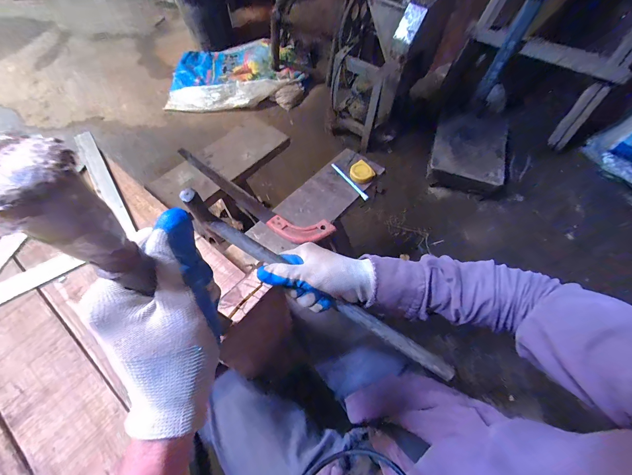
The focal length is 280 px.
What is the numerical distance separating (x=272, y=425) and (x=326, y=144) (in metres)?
1.347

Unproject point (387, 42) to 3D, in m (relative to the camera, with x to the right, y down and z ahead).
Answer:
(0.265, -0.729, 1.033)

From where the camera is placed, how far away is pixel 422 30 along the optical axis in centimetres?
89.9

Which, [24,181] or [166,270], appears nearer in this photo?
[24,181]

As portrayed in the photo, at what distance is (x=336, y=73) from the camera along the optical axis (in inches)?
48.08

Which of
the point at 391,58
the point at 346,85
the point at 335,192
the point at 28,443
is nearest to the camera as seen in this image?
the point at 28,443

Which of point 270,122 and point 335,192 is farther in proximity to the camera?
point 270,122

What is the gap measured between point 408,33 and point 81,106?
182.2cm

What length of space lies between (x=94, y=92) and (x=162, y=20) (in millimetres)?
783

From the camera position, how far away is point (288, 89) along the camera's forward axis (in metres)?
1.632

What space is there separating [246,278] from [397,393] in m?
0.345

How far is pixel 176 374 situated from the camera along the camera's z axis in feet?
0.539

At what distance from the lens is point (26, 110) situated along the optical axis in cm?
160.0

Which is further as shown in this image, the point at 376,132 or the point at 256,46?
the point at 256,46

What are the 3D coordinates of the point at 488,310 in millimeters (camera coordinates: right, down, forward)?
(216, 91, 346)

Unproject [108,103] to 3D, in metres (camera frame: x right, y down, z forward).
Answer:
(-1.231, -0.791, 1.637)

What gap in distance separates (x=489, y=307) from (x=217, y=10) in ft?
7.247

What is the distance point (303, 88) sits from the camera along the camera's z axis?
5.347 ft

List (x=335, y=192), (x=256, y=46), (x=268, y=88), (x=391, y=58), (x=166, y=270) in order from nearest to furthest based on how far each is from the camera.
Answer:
1. (x=166, y=270)
2. (x=335, y=192)
3. (x=391, y=58)
4. (x=268, y=88)
5. (x=256, y=46)

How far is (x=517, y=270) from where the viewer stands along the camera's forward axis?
0.366 m

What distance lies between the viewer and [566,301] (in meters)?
0.294

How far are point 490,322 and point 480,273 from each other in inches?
2.51

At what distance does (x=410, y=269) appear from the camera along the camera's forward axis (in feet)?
1.192
